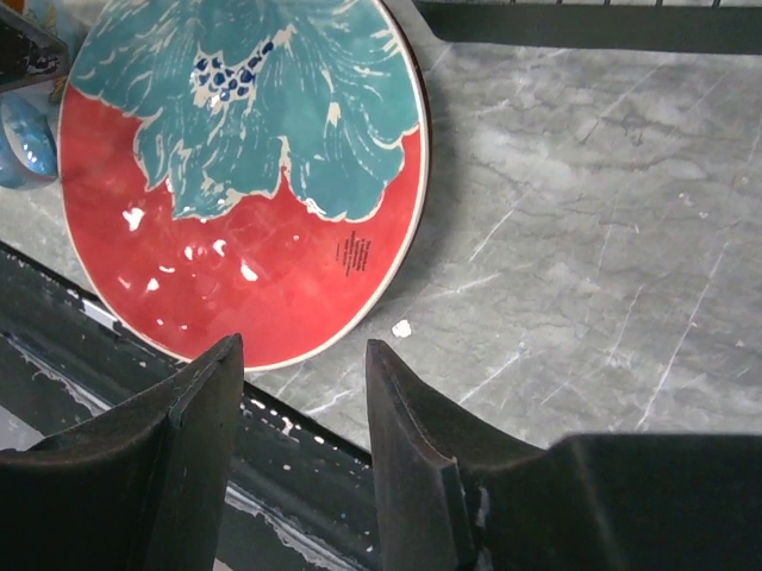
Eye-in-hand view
[request] Tell me which way, left or right, the TCP should go for the blue mug at (x=20, y=112).
A. left B. right
[reply] A.
[request] How far must the jaws travel forward to reach the level of the blue mug at (x=20, y=112)?
A. 17.8 centimeters B. 38.5 centimeters
[reply] A.
